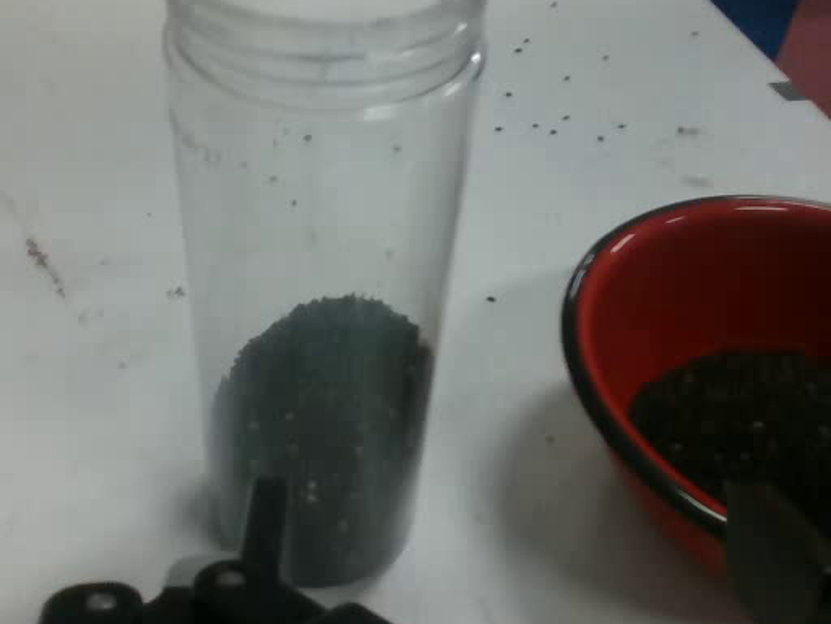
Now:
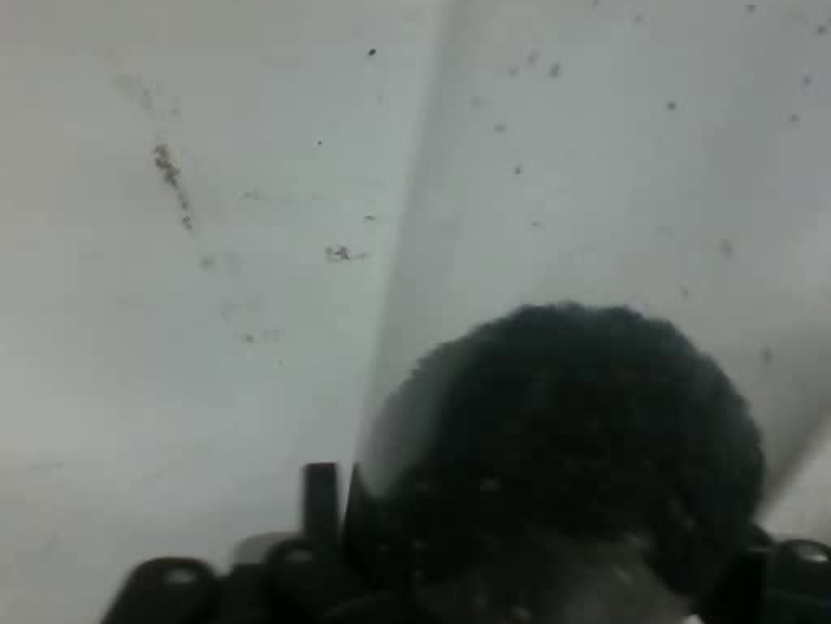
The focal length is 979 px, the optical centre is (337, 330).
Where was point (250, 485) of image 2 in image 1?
[138, 460]
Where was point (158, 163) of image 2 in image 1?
[29, 252]
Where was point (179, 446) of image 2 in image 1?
[84, 445]
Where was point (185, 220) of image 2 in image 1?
[59, 290]
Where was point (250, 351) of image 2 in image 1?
[123, 373]
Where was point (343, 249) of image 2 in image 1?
[179, 289]
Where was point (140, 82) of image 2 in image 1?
[2, 193]
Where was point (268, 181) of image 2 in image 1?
[115, 250]
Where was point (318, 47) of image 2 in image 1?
[136, 139]
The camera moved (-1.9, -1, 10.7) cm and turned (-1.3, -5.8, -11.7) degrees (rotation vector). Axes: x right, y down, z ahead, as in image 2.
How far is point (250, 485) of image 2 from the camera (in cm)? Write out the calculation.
Match in image 1: (138, 460)
Lens distortion: small
With the camera's turn undone = (138, 460) rotated by (1.3, 5.8, 11.7) degrees = (220, 403)
Shift in y = 403 - 485 = -82 px
Pixels from centre = 403 - 330 = 73 px
Depth = (focal length * move down - pixels from centre * move ahead) / shift = (979 * (-1) - 73 * 10.7) / (-82) = (-979 - 781.1) / (-82) = -1760.1 / (-82) = 21.5 cm
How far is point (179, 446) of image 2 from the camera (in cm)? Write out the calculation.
Match in image 1: (84, 445)
Lens distortion: small
With the camera's turn undone = (84, 445) rotated by (1.3, 5.8, 11.7) degrees = (172, 378)
Shift in y = 378 - 446 = -68 px
Pixels from centre = 378 - 330 = 48 px
Depth = (focal length * move down - pixels from centre * move ahead) / shift = (979 * (-1) - 48 * 10.7) / (-68) = (-979 - 513.6) / (-68) = -1492.6 / (-68) = 21.9 cm
